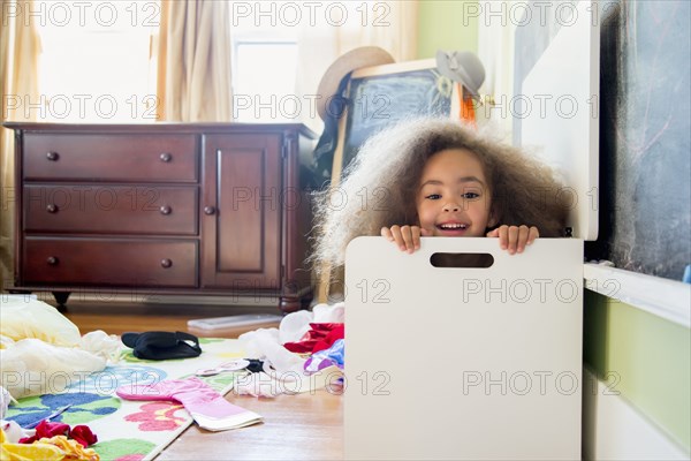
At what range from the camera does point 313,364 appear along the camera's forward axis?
1.62m

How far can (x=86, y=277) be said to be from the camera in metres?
2.77

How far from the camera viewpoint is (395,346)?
1.08 m

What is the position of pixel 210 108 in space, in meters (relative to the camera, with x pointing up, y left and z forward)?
(0.56, 0.63, 3.13)

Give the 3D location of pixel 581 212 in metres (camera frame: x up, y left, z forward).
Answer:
(0.03, -0.39, 1.11)

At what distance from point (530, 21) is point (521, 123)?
276 millimetres

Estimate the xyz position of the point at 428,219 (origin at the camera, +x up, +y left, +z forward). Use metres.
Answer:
(0.02, -0.16, 1.28)

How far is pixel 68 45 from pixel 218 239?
1.43 m

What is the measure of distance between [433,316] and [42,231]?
2209 millimetres

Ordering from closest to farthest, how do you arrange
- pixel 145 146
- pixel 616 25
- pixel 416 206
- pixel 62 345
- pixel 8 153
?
pixel 616 25
pixel 416 206
pixel 62 345
pixel 145 146
pixel 8 153

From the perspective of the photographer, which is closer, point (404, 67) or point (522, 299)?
point (522, 299)

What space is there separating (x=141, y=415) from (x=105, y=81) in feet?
8.02

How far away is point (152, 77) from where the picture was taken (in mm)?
3195

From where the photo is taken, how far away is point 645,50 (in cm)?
87

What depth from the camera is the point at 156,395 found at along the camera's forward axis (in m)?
1.39

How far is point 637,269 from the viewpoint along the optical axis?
0.89 metres

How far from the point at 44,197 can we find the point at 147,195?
0.45 m

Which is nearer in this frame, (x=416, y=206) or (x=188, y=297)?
(x=416, y=206)

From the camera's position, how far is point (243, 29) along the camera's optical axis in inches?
130

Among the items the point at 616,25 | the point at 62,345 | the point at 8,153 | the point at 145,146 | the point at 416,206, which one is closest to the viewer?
the point at 616,25

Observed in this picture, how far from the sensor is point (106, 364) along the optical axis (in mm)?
1706

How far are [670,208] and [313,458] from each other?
25.9 inches

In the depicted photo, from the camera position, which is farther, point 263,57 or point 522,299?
point 263,57
